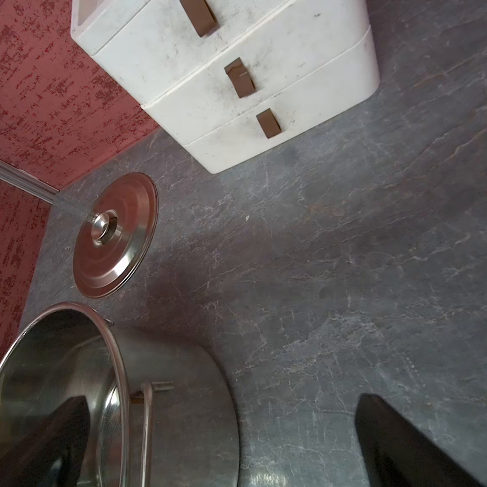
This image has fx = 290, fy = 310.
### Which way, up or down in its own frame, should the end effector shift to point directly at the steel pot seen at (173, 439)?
For pointing at the steel pot seen at (173, 439), the required vertical shift in the tool frame is down.

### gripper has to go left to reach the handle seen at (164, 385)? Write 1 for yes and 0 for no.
1

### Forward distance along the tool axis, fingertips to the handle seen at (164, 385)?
To be level with the handle seen at (164, 385), the gripper must still advance 4.3 inches.

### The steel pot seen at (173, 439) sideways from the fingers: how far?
For the fingers to line up with the steel pot seen at (173, 439), the hand should shift 1.5 inches to the left.

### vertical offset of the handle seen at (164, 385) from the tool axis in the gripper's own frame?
In the tool frame, the vertical correction needed to align with the handle seen at (164, 385) is 4.8 inches down.

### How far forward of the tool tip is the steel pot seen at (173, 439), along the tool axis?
The gripper's remaining advance to be level with the steel pot seen at (173, 439) is 3.4 inches.

